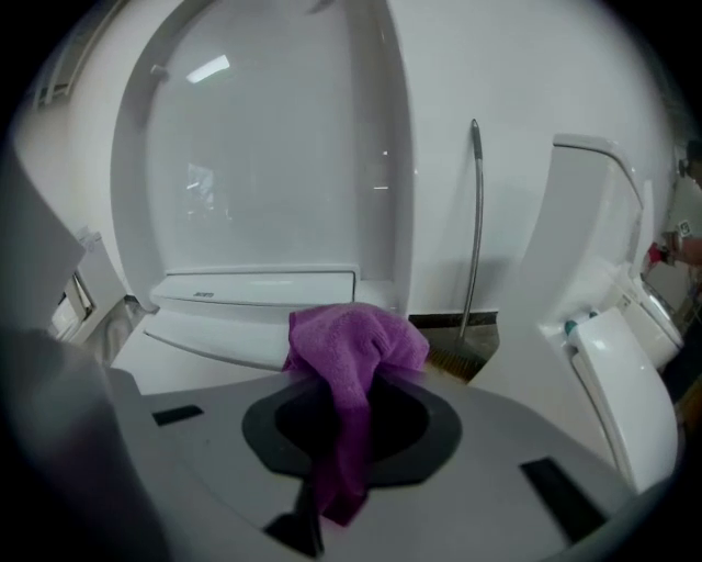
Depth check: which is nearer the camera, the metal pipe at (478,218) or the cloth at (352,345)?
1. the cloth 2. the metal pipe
1
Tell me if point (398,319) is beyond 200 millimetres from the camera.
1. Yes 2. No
2
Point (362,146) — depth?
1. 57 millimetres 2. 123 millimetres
2
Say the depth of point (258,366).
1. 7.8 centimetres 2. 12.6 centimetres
2
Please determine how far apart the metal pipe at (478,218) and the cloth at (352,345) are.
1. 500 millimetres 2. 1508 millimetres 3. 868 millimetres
1
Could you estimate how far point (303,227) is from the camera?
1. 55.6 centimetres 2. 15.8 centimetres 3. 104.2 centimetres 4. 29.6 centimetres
2
